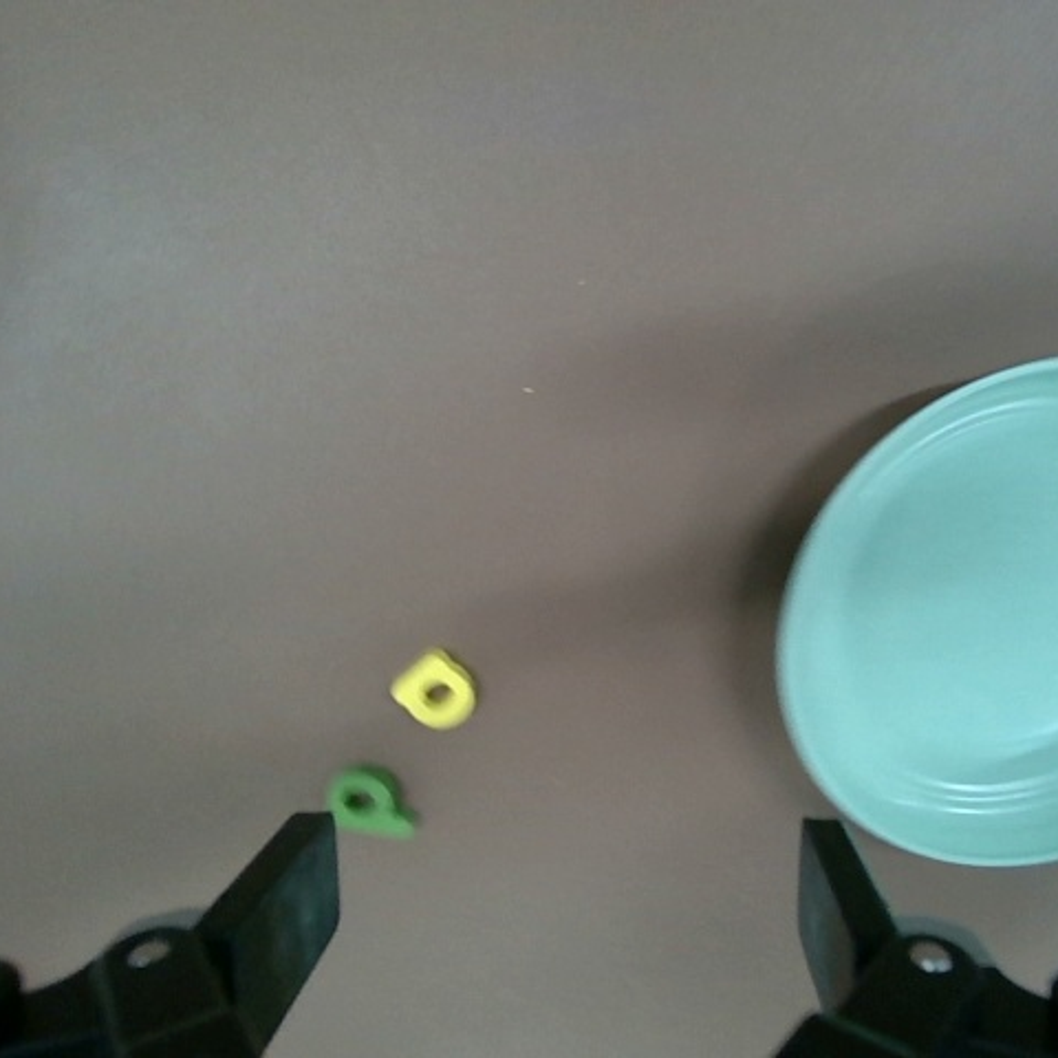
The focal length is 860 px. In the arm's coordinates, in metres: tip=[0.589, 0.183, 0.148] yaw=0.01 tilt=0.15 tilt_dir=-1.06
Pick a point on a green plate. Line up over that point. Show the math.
Green plate: pixel (1050, 600)
Spot straight below the gripper: (566, 591)
Gap right in the image ≈ 0.186 m
Gap up in the image ≈ -0.010 m
Image right, in the arm's axes = (cos(yaw), sin(yaw)) = (cos(0.01), sin(0.01)) = (1.000, 0.010)
Image up, in the arm's axes = (-sin(yaw), cos(yaw)) = (-0.010, 1.000)
Move = gap right · image right + gap up · image up = 0.186 · (1.000, 0.010) + (-0.010) · (-0.010, 1.000) = (0.186, -0.008) m
Target = tip + move = (0.589, 0.183) + (0.186, -0.008) = (0.775, 0.175) m
Distance to move = √(0.186² + (-0.008)²) = 0.186 m
Lined up before moving (within 0.02 m)? 0.186 ≥ 0.02, so no
